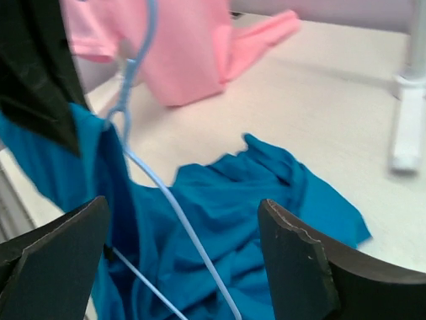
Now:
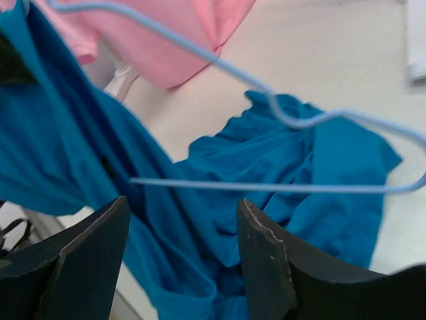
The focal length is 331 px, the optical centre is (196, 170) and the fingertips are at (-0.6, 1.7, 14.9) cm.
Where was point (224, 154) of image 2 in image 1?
[213, 188]
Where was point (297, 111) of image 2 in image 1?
[291, 169]
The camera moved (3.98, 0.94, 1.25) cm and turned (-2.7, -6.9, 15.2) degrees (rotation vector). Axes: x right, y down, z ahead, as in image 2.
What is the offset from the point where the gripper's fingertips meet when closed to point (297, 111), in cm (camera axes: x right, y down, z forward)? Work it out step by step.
Match in image 1: (291, 169)
Lens distortion: small
Corrected for the turn = (291, 169) rotated by (2.7, 6.9, -15.2) degrees = (330, 122)
Shift in x = 330 - 297 = 33 px
Pixels from centre = 330 - 196 = 134 px
Depth = (focal length * move right - pixels from centre * move ahead) / shift = (331 * 3.98 - 134 * 1.25) / 33 = (1317.38 - 167.5) / 33 = 1149.88 / 33 = 34.8 cm
Right of the camera = (x - centre x) * depth / focal length = (297 - 196) * 34.8 / 331 = 10.6 cm
Down from the camera = (y - centre y) * depth / focal length = (111 - 170) * 34.8 / 331 = -6.2 cm
From the fingertips = (right, down, depth) - fingertips = (10.6, -6.2, 34.8) - (-0.6, 1.7, 14.9) = (11.2, -7.9, 19.9) cm
Would closing now pinch that exact spot? no
